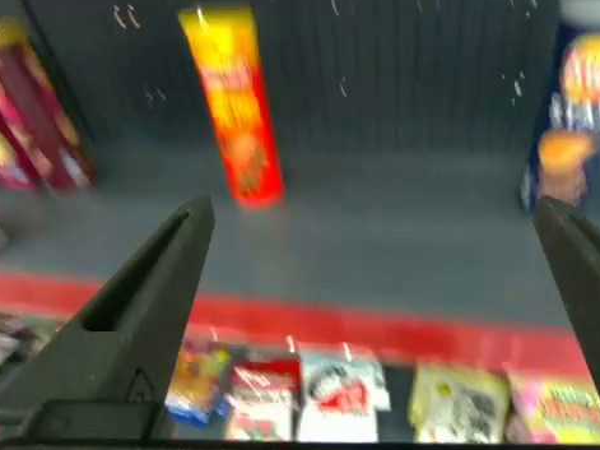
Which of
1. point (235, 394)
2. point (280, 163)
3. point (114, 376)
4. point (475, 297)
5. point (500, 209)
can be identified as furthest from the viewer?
point (235, 394)

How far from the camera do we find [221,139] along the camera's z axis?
461 mm

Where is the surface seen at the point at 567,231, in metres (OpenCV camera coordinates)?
(0.071, 0.002, 0.105)

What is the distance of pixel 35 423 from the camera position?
66 millimetres

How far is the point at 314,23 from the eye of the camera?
1.676ft

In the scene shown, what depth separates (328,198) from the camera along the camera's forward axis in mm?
505

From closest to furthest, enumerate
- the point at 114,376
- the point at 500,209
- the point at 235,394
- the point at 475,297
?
the point at 114,376, the point at 475,297, the point at 500,209, the point at 235,394

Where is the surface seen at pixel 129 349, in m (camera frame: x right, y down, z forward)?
(-0.031, 0.023, 0.081)

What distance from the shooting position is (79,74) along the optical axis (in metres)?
0.67

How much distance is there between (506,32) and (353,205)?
260 millimetres

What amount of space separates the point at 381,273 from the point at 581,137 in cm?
21.5

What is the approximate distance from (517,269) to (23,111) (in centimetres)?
57.2

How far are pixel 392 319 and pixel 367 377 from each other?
1.363ft

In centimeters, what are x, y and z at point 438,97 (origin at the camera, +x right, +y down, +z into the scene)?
(17.8, -16.2, 51.9)

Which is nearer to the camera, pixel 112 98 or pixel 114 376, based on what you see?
pixel 114 376

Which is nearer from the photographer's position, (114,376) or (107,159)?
(114,376)

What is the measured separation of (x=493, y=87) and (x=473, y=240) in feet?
0.69

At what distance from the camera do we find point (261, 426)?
0.71m

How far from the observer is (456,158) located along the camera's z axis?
541 mm

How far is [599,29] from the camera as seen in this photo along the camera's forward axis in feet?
0.99

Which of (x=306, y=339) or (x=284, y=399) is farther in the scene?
(x=284, y=399)

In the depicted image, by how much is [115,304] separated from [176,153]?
60.6cm

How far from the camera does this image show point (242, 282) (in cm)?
40.6
